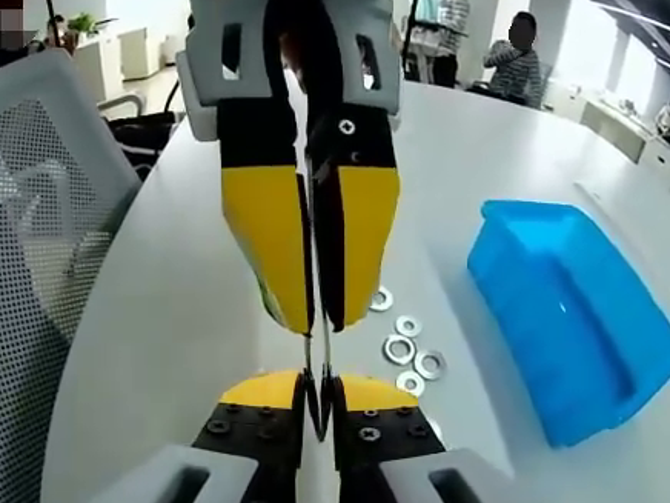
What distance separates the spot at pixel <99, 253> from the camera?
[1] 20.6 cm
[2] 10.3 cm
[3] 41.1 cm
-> [1] 20.6 cm
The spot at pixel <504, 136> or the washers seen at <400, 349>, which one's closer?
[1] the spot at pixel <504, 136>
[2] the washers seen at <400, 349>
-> [2] the washers seen at <400, 349>
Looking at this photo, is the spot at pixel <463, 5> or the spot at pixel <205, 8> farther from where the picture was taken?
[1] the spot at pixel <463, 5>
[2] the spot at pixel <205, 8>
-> [1] the spot at pixel <463, 5>
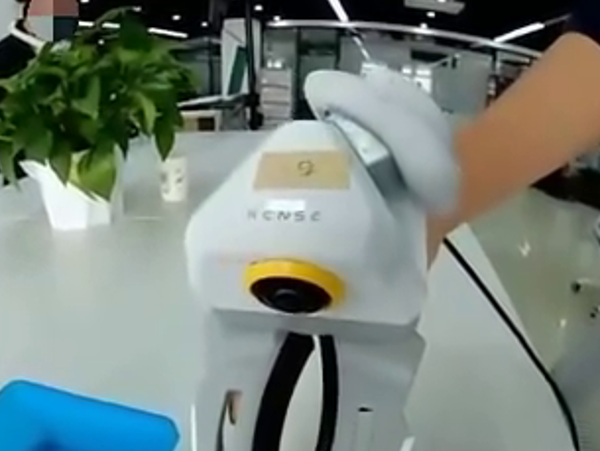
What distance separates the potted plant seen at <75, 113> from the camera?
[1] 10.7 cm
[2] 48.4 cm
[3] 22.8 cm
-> [2] 48.4 cm
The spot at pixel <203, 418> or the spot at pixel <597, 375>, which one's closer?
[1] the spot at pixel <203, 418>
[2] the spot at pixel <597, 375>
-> [1] the spot at pixel <203, 418>
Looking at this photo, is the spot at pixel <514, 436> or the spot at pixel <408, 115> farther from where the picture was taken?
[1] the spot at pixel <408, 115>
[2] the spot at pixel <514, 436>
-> [2] the spot at pixel <514, 436>
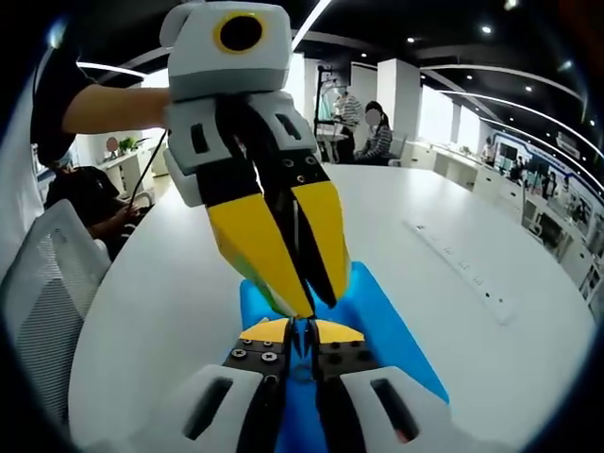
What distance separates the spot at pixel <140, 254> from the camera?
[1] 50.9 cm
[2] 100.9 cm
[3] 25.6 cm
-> [3] 25.6 cm
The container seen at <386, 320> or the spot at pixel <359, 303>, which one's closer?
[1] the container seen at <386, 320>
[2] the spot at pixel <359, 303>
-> [1] the container seen at <386, 320>
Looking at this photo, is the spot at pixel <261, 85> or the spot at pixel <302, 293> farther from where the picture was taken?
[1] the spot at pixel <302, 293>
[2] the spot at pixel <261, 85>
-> [2] the spot at pixel <261, 85>
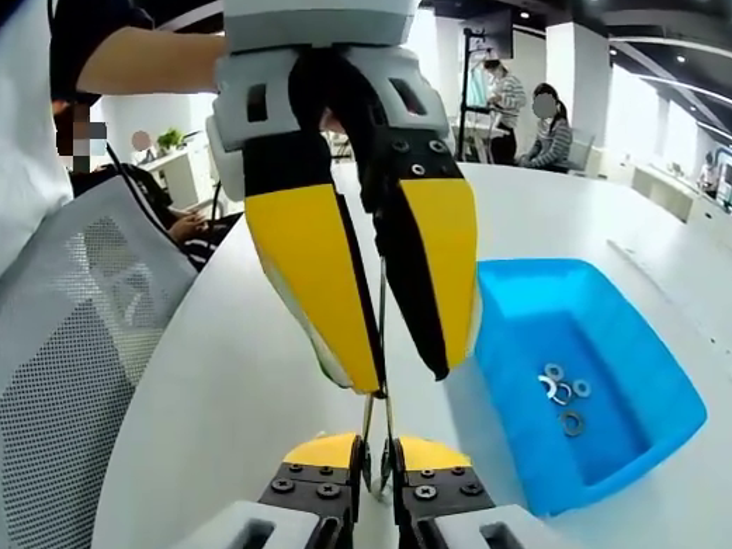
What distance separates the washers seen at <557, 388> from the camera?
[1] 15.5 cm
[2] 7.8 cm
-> [1] 15.5 cm
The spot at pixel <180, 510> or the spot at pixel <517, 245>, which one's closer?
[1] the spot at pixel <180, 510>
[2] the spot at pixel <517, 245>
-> [1] the spot at pixel <180, 510>
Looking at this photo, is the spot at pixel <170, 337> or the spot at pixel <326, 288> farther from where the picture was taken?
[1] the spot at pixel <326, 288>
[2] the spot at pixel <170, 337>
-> [2] the spot at pixel <170, 337>
